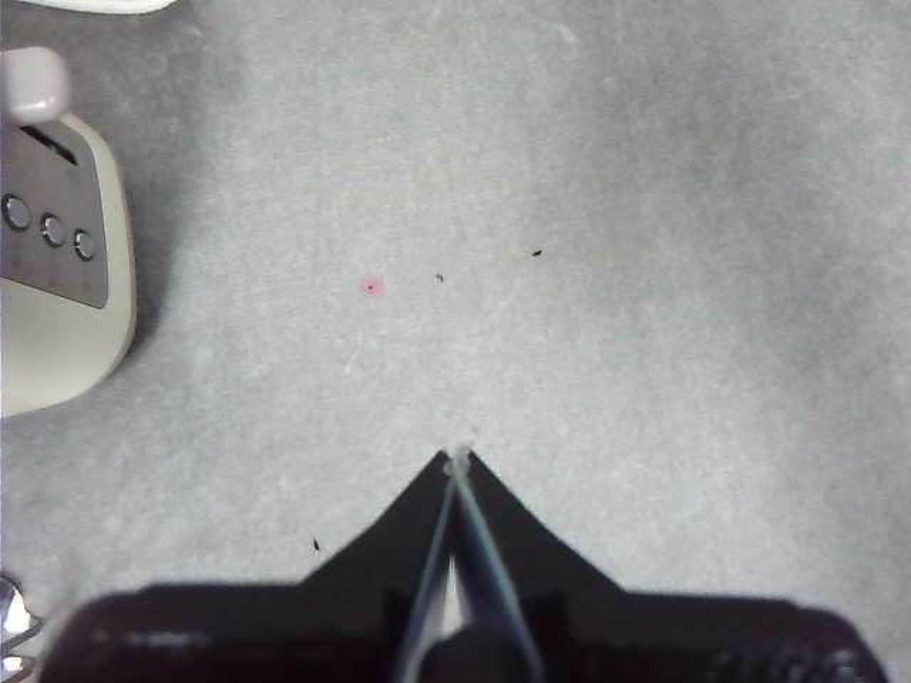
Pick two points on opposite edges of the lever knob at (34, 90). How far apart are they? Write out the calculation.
Actual span ≈ 2.8 cm
Opposite edges: (32, 47), (37, 123)
Apparent span = √((37 - 32)² + (123 - 47)²) = 76 px
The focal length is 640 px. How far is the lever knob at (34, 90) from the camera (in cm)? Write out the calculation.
Depth = focal length · actual span / apparent span = 640 · 2.8 / 76 = 23.6 cm
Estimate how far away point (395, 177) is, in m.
0.339
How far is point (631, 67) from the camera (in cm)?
34.3
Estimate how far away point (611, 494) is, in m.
0.312
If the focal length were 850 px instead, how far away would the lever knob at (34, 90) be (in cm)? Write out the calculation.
Depth = focal length · actual span / apparent span = 850 · 2.8 / 76 = 31.3 cm
